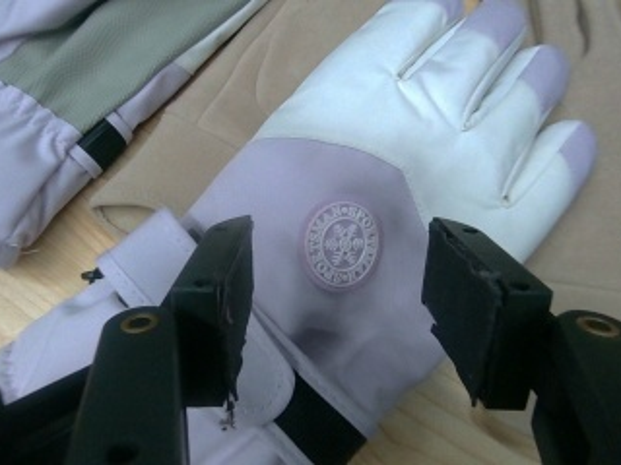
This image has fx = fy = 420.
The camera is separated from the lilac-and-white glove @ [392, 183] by 14.3 cm.
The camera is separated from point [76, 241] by 17.7 cm.
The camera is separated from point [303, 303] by 13.3 cm.
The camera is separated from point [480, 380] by 7.6 cm.
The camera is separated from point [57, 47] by 17.9 cm.
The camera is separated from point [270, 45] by 21.4 cm.
